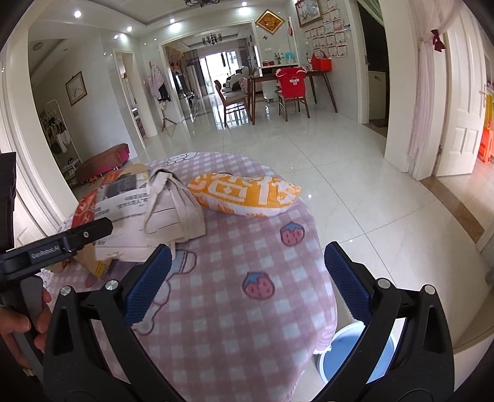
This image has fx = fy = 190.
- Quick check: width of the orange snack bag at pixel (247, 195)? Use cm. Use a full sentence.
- The breadth of the orange snack bag at pixel (247, 195) is about 4.1cm.
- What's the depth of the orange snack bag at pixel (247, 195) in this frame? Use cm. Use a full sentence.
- The orange snack bag at pixel (247, 195) has a depth from the camera of 19.6cm.
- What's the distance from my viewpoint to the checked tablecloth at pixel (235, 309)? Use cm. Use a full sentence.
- The distance from the camera to the checked tablecloth at pixel (235, 309) is 12.9cm.
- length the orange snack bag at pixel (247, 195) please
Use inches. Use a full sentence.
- At its longest, the orange snack bag at pixel (247, 195) measures roughly 4.8in.
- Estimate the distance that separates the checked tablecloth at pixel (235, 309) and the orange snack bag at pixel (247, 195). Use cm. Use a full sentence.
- Taking depth into account, the checked tablecloth at pixel (235, 309) and the orange snack bag at pixel (247, 195) are 11.1cm apart.
